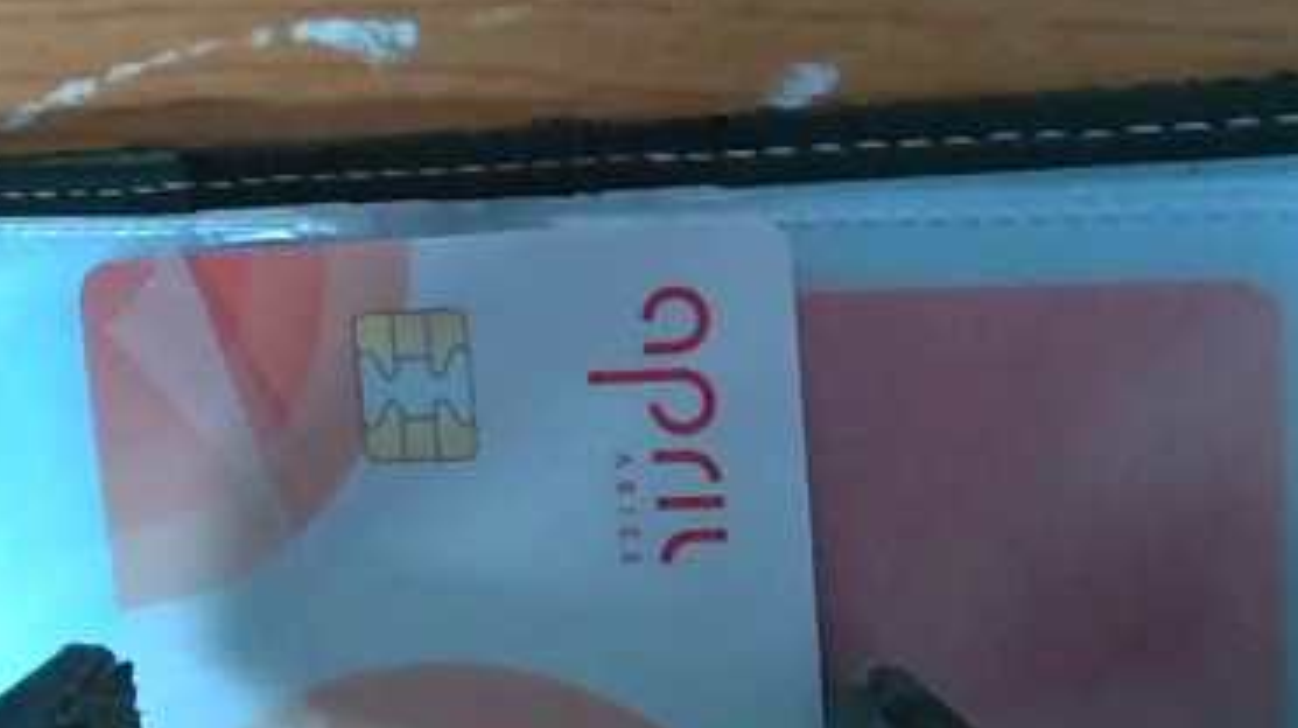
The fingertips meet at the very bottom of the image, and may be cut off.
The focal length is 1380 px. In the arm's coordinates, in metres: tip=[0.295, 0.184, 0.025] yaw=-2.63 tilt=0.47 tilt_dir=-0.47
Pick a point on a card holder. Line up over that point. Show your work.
Card holder: pixel (1201, 313)
Going straight down, the gripper lands at: (522, 679)
Error right in the image ~ 0.047 m
Error up in the image ~ 0.028 m
Image right, in the arm's axes = (cos(yaw), sin(yaw)) = (cos(-2.63), sin(-2.63)) = (-0.872, -0.490)
Image up, in the arm's axes = (-sin(yaw), cos(yaw)) = (0.490, -0.872)
Move = error right * image right + error up * image up = 0.047 * (-0.872, -0.490) + 0.028 * (0.490, -0.872) = (-0.027, -0.047) m
New position = tip + move = (0.295, 0.184) + (-0.027, -0.047) = (0.268, 0.137) m
Distance to move = sqrt((-0.027)**2 + (-0.047)**2) = 0.054 m
Already lined up (within 0.02 m)? 0.054 >= 0.02, so no
